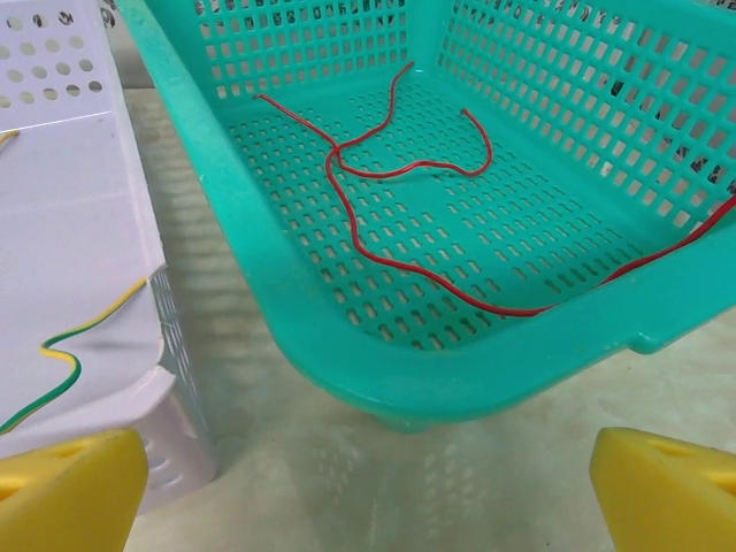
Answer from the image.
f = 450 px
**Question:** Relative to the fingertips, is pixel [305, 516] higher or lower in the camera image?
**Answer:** lower

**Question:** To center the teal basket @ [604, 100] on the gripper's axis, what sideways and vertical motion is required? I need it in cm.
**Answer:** right: 13.9 cm and up: 5.3 cm

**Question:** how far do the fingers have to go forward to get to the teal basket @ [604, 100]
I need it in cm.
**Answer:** roughly 21.3 cm

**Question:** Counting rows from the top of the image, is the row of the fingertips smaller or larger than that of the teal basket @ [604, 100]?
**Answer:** larger

